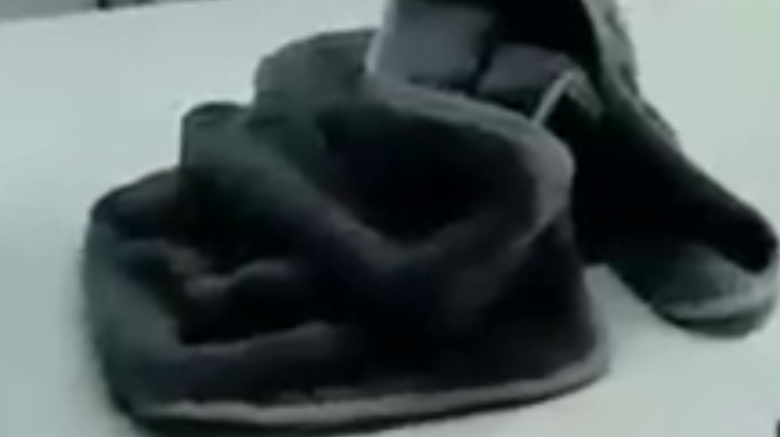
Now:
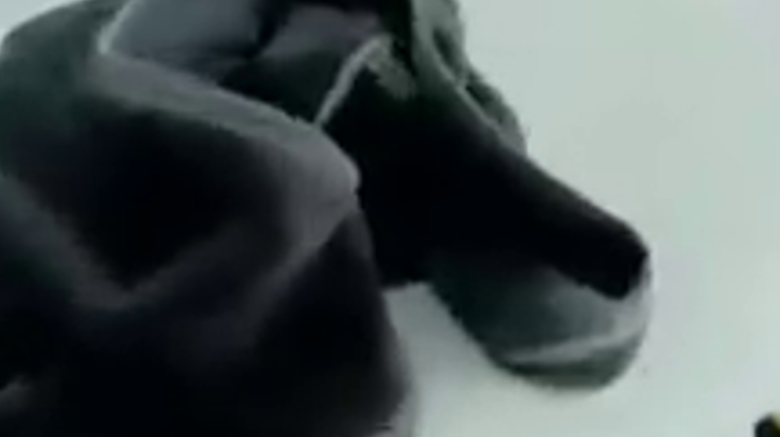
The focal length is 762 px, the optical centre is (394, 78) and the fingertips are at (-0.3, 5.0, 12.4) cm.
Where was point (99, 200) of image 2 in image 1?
[371, 188]
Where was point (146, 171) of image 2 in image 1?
[419, 164]
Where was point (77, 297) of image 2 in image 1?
[365, 260]
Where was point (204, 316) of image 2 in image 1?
[464, 270]
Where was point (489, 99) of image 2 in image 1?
[657, 117]
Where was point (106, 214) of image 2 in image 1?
[377, 199]
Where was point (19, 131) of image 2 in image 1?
[299, 139]
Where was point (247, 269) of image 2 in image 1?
[498, 236]
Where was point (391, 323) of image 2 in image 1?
[584, 283]
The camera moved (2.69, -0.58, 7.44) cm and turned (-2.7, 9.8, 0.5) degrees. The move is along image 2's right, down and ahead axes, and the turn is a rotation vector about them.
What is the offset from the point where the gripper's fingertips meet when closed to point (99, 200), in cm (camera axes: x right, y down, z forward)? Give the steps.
Same point in image 1: (371, 188)
Lens distortion: too large to triangulate
Estimated depth ≈ 18.7 cm
Right of the camera ≈ -7.7 cm
Down from the camera ≈ 3.2 cm
From the fingertips = (right, down, depth) - fingertips = (-7.7, 3.2, 18.7) - (-0.3, 5.0, 12.4) = (-7.4, -1.8, 6.3) cm
If I closed now, would that point be between the fingertips? no
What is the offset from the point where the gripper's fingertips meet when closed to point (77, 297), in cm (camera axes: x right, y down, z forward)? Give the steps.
Same point in image 1: (365, 260)
Lens distortion: too large to triangulate
Estimated depth ≈ 16.8 cm
Right of the camera ≈ -7.7 cm
Down from the camera ≈ 5.3 cm
From the fingertips = (right, down, depth) - fingertips = (-7.7, 5.3, 16.8) - (-0.3, 5.0, 12.4) = (-7.4, 0.3, 4.4) cm
If I closed now, would that point be between the fingertips? no
